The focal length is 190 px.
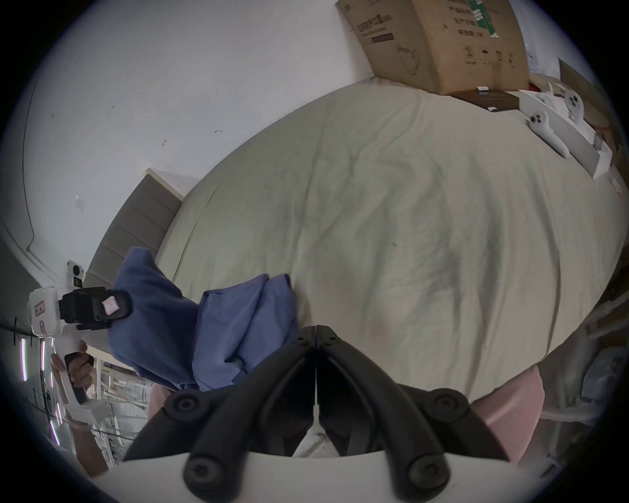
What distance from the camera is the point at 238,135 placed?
90.7 centimetres

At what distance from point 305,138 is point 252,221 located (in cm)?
32.0

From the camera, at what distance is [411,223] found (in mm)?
205

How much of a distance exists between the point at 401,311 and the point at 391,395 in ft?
0.44

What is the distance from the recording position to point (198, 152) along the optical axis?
3.059 ft

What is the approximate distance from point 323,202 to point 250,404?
0.29 meters

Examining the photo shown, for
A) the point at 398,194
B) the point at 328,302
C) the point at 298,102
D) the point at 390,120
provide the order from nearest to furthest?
1. the point at 328,302
2. the point at 398,194
3. the point at 390,120
4. the point at 298,102

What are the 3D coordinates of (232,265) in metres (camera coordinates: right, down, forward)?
(-0.160, 0.026, 0.338)

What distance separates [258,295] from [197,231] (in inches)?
18.57

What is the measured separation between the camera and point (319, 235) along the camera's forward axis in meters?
0.27

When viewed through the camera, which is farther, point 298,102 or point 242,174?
point 298,102

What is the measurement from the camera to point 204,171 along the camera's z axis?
1.04 m

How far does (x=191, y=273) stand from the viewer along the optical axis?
0.42 m

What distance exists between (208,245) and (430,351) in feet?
1.67

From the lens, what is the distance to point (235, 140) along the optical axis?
925mm

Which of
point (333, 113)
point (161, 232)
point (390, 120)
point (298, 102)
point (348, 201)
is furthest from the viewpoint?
point (161, 232)

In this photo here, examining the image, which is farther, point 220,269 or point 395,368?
point 220,269

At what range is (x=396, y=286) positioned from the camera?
180mm

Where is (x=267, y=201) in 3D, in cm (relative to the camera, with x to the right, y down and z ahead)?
(-10.3, -10.9, 38.9)

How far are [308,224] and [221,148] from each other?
3.470 ft

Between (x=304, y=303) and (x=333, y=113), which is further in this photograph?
(x=333, y=113)

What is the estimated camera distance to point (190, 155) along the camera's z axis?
93.5 centimetres

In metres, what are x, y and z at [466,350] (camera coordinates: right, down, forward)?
(0.136, 0.089, 0.114)
